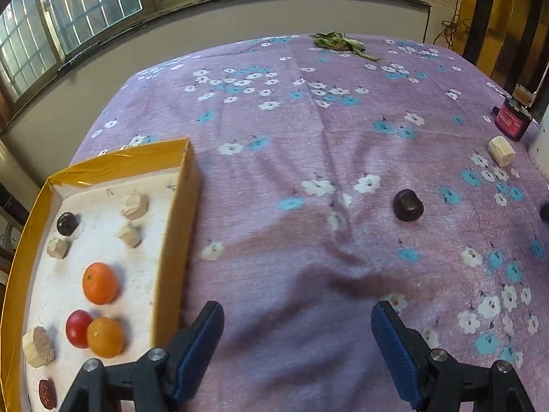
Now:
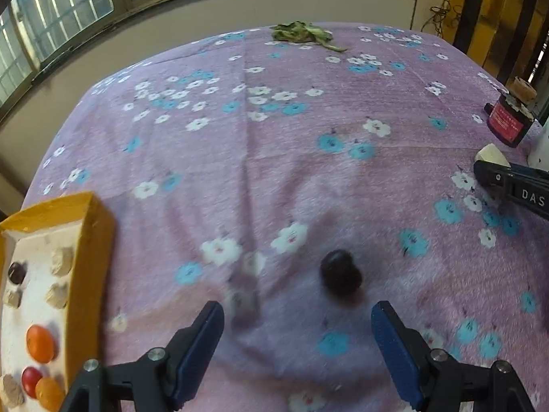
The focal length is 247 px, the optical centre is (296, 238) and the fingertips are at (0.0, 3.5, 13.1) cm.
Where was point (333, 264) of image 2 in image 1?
[404, 197]
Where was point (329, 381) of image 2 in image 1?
[412, 279]
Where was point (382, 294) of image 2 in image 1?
[435, 225]
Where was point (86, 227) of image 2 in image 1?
[185, 165]
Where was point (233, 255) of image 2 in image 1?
[330, 190]
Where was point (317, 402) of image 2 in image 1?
[401, 303]
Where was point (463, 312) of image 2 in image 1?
[491, 245]
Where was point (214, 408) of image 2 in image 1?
[315, 316]
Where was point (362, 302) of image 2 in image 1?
[422, 229]
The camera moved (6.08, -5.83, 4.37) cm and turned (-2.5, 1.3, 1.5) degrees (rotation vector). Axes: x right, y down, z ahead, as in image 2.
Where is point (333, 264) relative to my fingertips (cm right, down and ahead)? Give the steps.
Same point in image 1: (404, 197)
Lens distortion: small
Without the rotation = (404, 197) rotated by (2.5, -1.3, -1.5) degrees = (397, 184)
Shift in y = 184 - 264 = -80 px
Pixels from centre = 184 - 238 = -54 px
Depth = (focal length · move down - pixels from centre · move ahead) / shift = (247 · (-5.83) - (-54) · 4.37) / (-80) = (-1440.01 - (-235.98)) / (-80) = -1204.03 / (-80) = 15.1 cm
Right of the camera = (x - centre x) · depth / focal length = (333 - 296) · 15.1 / 247 = 2.3 cm
Down from the camera = (y - centre y) · depth / focal length = (264 - 238) · 15.1 / 247 = 1.6 cm
Offset = (right, down, depth) - fingertips = (2.3, 1.6, 15.1) - (0.0, 3.5, 13.1) = (2.3, -1.9, 2.0) cm
Between the fingers? no
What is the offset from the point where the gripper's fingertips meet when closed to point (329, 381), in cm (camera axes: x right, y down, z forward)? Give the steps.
Same point in image 1: (412, 279)
Lens distortion: too large to triangulate
Estimated depth ≈ 12.6 cm
Right of the camera ≈ 2.0 cm
Down from the camera ≈ 8.3 cm
Offset = (right, down, depth) - fingertips = (2.0, 8.3, 12.6) - (0.0, 3.5, 13.1) = (2.0, 4.8, -0.5) cm
Between the fingers? no
